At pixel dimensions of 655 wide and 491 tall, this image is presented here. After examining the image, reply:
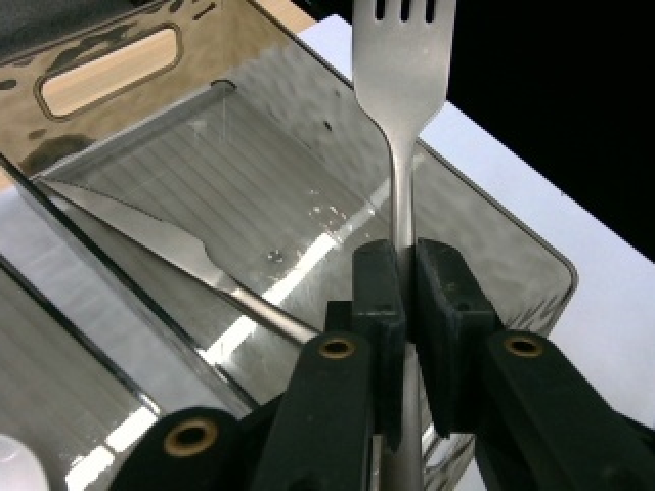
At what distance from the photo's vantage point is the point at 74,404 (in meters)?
0.219

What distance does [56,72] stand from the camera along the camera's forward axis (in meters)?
0.234

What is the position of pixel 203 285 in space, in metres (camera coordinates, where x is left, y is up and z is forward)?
(0.068, -0.022, 0.255)

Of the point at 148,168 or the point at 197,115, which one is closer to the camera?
the point at 148,168

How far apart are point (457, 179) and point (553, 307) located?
0.082 metres

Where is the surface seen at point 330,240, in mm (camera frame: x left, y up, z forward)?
(-3, 3, 284)

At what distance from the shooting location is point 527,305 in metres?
0.243

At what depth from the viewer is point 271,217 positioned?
0.284 m

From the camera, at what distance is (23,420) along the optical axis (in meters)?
0.213

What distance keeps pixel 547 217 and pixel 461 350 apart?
0.297 metres

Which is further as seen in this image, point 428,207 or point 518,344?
point 428,207

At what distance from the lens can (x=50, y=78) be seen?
0.234 m

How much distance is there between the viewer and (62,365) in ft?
0.742

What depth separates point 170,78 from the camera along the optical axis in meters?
0.293

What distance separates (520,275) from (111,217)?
235mm

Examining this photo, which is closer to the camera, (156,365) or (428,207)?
(156,365)

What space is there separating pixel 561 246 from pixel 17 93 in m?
0.344

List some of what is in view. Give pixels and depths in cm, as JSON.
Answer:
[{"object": "bin", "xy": [490, 230], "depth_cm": 23.9}, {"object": "fork", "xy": [404, 93], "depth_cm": 9.1}, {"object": "knife", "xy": [175, 250], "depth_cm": 25.9}]
